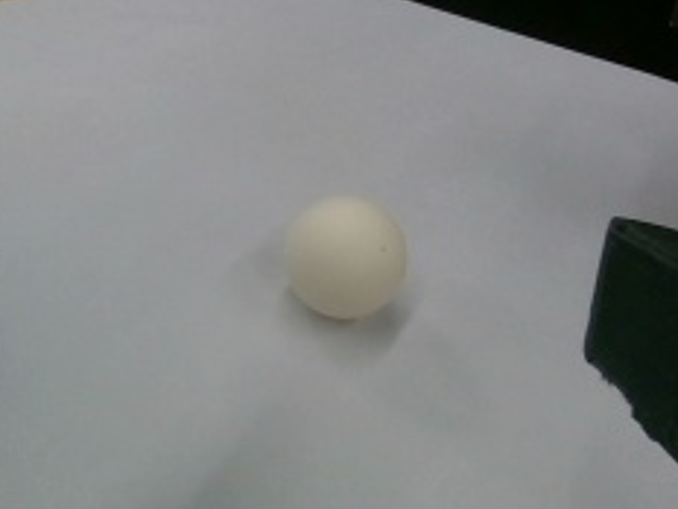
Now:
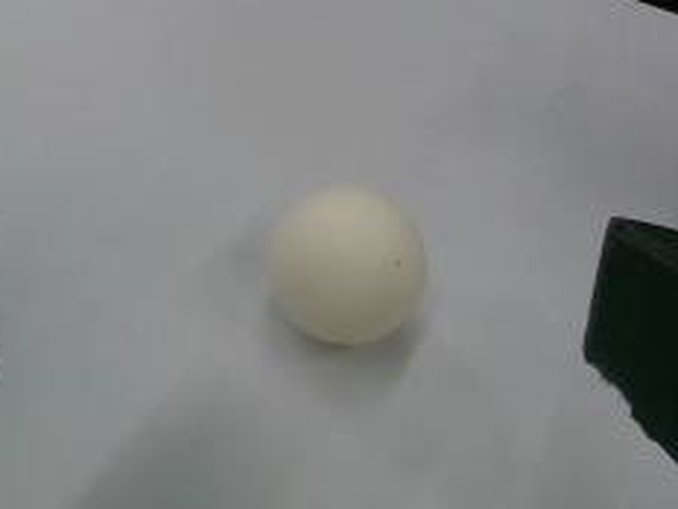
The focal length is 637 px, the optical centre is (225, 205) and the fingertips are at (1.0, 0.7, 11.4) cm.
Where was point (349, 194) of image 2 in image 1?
[346, 202]
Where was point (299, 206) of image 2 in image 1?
[304, 215]
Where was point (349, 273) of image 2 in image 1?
[346, 259]
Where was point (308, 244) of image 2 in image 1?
[314, 237]
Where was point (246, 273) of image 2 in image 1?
[266, 273]
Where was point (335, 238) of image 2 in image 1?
[335, 232]
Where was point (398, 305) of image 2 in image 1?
[386, 284]
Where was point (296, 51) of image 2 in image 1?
[303, 103]
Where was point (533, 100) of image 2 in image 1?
[507, 139]
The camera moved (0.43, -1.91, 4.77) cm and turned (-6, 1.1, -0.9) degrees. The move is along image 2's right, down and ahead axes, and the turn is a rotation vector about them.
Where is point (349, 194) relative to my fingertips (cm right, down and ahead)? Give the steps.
Match in image 1: (346, 202)
Lens distortion: small
With the camera's turn undone = (346, 202) rotated by (6, -1.1, 0.9) degrees = (335, 137)
Shift in y = 137 - 194 = -57 px
Pixels from centre = 137 - 205 = -68 px
Depth = (focal length * move down - pixels from centre * move ahead) / shift = (637 * (-1.91) - (-68) * 4.77) / (-57) = (-1216.67 - (-324.36)) / (-57) = -892.31 / (-57) = 15.7 cm
Right of the camera = (x - centre x) * depth / focal length = (349 - 225) * 15.7 / 637 = 3.1 cm
Down from the camera = (y - centre y) * depth / focal length = (194 - 205) * 15.7 / 637 = -0.3 cm
From the fingertips = (right, down, depth) - fingertips = (3.1, -0.3, 15.7) - (1.0, 0.7, 11.4) = (2.1, -1.0, 4.3) cm
Between the fingers? no
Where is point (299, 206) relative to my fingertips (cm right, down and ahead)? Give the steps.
Match in image 1: (304, 215)
Lens distortion: small
With the camera's turn undone = (304, 215) rotated by (6, -1.1, 0.9) degrees = (292, 149)
Shift in y = 149 - 206 = -57 px
Pixels from centre = 149 - 205 = -56 px
Depth = (focal length * move down - pixels from centre * move ahead) / shift = (637 * (-1.91) - (-56) * 4.77) / (-57) = (-1216.67 - (-267.12)) / (-57) = -949.55 / (-57) = 16.7 cm
Right of the camera = (x - centre x) * depth / focal length = (299 - 225) * 16.7 / 637 = 1.9 cm
Down from the camera = (y - centre y) * depth / focal length = (206 - 205) * 16.7 / 637 = 0.0 cm
From the fingertips = (right, down, depth) - fingertips = (1.9, 0.0, 16.7) - (1.0, 0.7, 11.4) = (0.9, -0.7, 5.3) cm
Between the fingers? no
